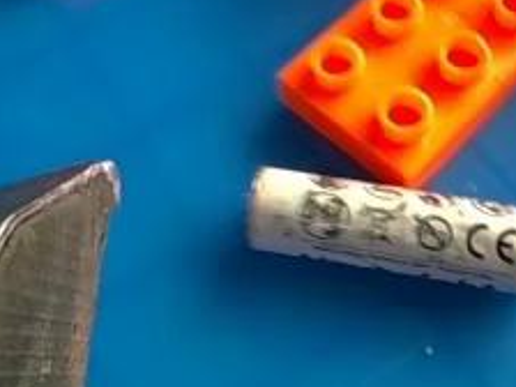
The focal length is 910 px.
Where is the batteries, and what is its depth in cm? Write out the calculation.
Location: (401, 231)
Endpoints: (393, 273), (406, 191)
Apparent size = √((406 − 393)² + (273 − 191)²) = 83 px
Actual size ≈ 1.4 cm
Distance = focal length × actual size ÷ apparent size = 910 × 1.4 ÷ 83 = 15.3 cm
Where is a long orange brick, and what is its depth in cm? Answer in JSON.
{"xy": [448, 35], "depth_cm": 17.7}
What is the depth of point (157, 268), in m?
0.166
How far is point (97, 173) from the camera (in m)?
0.097
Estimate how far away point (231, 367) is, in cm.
15.5
